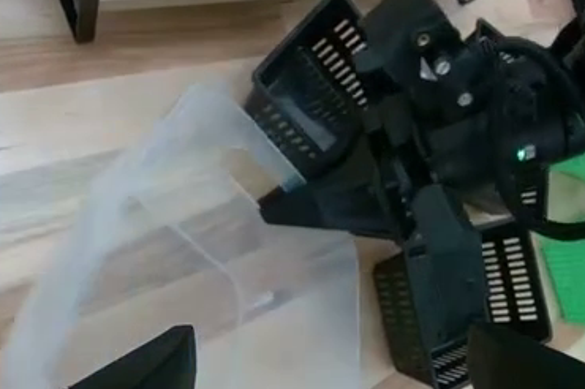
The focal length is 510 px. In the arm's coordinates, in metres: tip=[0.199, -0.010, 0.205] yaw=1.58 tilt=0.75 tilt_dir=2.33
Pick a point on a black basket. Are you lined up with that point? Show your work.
Black basket: pixel (305, 101)
Where the gripper would land if it went straight down: (84, 334)
Offset right in the picture ≈ 0.156 m
Offset up in the picture ≈ 0.178 m
Picture right, in the arm's axes = (cos(yaw), sin(yaw)) = (cos(1.58), sin(1.58)) = (-0.009, 1.000)
Picture up, in the arm's axes = (-sin(yaw), cos(yaw)) = (-1.000, -0.009)
Move = offset right × picture right + offset up × picture up = 0.156 × (-0.009, 1.000) + 0.178 × (-1.000, -0.009) = (-0.179, 0.154) m
Goal = tip + move = (0.199, -0.010) + (-0.179, 0.154) = (0.020, 0.144) m
Length of the move = √((-0.179)² + 0.154²) = 0.236 m
Lined up (within 0.02 m)? 0.236 ≥ 0.02, so no
